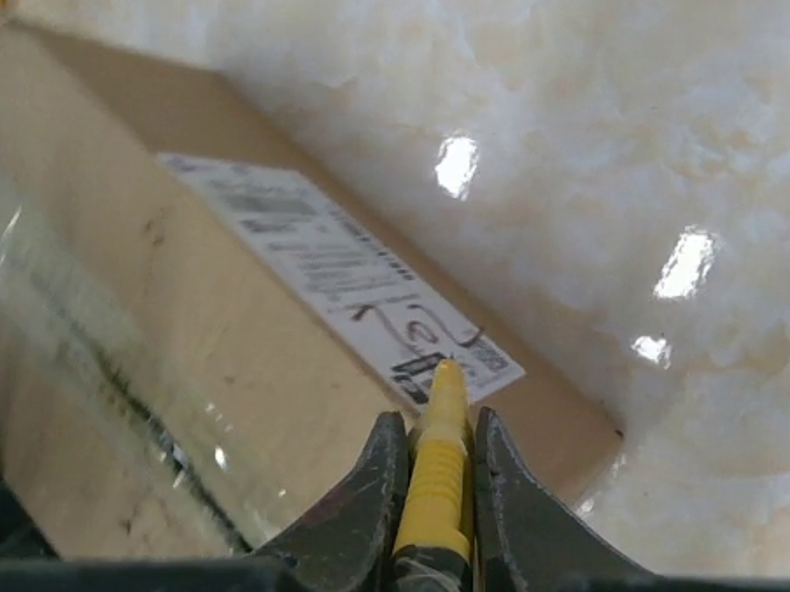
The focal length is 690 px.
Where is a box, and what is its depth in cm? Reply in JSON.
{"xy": [174, 323], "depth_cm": 21.8}
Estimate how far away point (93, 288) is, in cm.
23.2
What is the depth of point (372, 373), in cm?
19.1
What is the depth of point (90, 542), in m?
0.264
